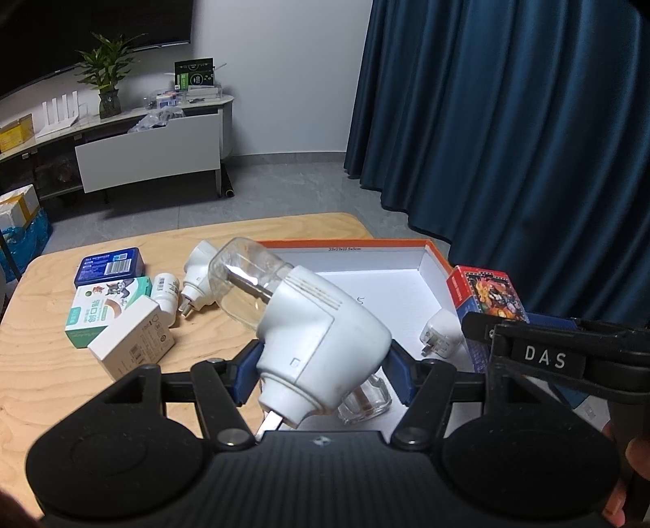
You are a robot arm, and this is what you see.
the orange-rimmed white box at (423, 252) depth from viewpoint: 0.38 m
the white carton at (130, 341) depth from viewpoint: 0.20 m
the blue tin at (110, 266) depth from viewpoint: 0.29 m
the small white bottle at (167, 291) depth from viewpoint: 0.27 m
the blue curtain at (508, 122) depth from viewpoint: 0.70 m
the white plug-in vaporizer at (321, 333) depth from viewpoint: 0.12 m
